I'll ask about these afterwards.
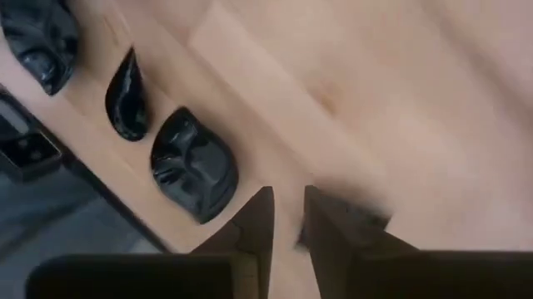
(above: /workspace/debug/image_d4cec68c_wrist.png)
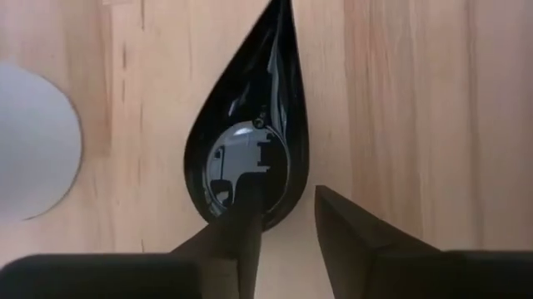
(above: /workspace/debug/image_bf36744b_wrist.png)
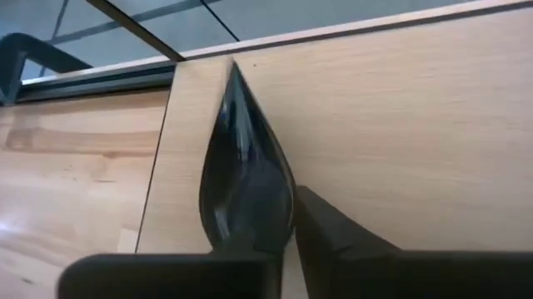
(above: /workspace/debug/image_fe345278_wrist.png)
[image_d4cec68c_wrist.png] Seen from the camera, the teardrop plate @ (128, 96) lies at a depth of 24 centimetres.
